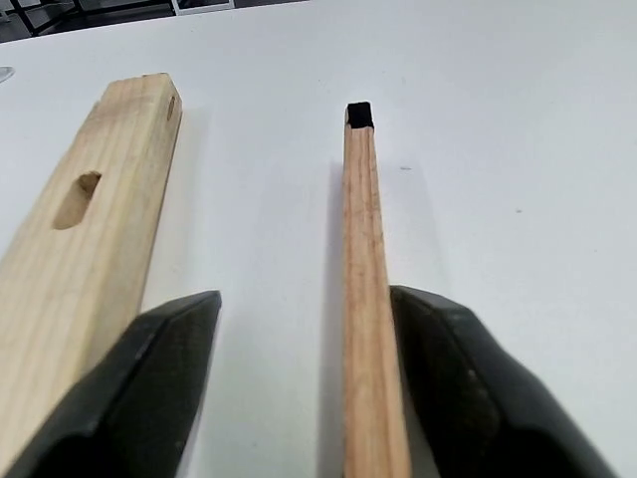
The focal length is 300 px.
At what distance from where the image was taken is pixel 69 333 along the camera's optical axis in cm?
8.6

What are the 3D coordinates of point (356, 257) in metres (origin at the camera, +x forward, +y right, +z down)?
(0.086, 0.012, -0.002)

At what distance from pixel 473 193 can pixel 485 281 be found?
1.71 inches

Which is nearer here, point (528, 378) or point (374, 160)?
point (528, 378)

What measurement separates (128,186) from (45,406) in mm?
79

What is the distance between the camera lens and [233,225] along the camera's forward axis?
131mm

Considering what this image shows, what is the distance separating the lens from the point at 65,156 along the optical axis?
129 mm

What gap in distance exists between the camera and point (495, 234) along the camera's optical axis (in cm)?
11.6

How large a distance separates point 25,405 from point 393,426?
91 mm

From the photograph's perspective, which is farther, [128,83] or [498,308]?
[128,83]

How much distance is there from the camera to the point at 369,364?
68mm

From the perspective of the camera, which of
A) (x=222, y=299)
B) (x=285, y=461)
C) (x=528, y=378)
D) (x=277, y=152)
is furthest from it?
(x=277, y=152)

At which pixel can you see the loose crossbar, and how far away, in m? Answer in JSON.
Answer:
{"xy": [363, 200], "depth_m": 0.098}

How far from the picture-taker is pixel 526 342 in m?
0.093

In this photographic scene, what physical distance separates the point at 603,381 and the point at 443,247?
2.35 inches

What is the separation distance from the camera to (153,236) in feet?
0.428

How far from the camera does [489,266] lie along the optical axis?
10.8cm

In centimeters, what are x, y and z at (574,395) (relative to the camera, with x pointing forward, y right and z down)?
(8.4, 7.3, 3.7)
